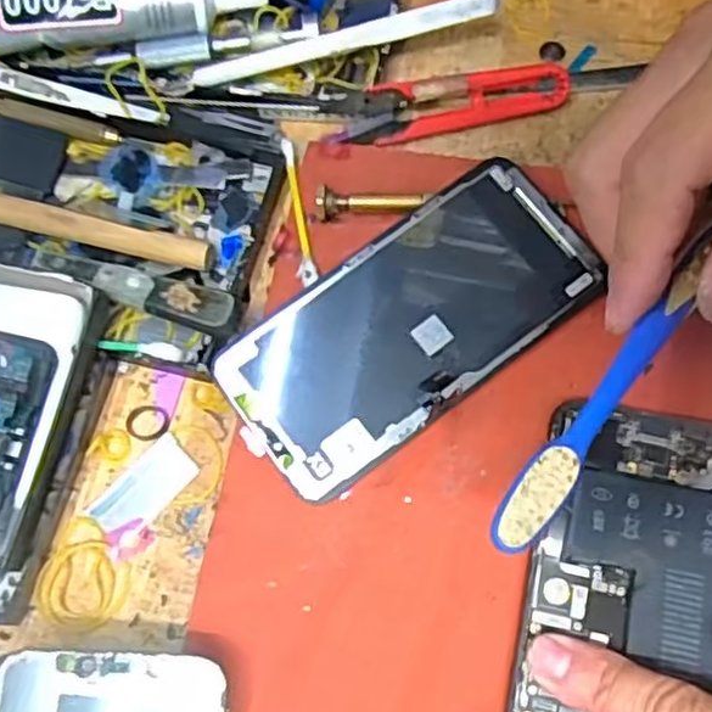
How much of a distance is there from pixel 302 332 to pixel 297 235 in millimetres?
45

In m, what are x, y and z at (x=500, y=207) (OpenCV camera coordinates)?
(0.055, -0.057, 0.302)

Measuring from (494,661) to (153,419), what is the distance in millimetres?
147

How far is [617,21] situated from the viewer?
0.35 m

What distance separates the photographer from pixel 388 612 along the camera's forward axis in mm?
263

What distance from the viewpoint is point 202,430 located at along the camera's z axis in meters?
0.30

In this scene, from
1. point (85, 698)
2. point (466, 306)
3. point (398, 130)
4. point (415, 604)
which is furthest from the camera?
point (398, 130)

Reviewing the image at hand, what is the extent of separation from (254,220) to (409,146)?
0.236 feet

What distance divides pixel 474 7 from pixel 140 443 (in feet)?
0.71

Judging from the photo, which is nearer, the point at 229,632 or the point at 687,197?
the point at 687,197

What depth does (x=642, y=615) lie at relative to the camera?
0.819 ft

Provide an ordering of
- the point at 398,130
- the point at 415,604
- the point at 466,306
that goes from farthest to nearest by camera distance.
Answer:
1. the point at 398,130
2. the point at 466,306
3. the point at 415,604

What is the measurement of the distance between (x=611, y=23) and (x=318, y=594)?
0.885 feet

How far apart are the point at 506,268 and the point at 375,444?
0.269 ft

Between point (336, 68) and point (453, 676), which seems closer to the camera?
point (453, 676)

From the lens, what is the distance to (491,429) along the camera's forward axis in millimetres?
281

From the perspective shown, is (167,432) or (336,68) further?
(336,68)

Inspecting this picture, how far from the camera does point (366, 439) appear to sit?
28.1 centimetres

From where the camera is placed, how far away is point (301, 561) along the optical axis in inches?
10.63

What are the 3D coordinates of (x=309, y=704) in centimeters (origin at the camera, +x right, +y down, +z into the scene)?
(-1.5, 11.1, 25.4)

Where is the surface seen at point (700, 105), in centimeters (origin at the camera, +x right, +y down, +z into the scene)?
(8.6, -6.2, 19.5)

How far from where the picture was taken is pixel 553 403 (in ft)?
0.93

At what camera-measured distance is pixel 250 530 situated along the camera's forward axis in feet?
0.90
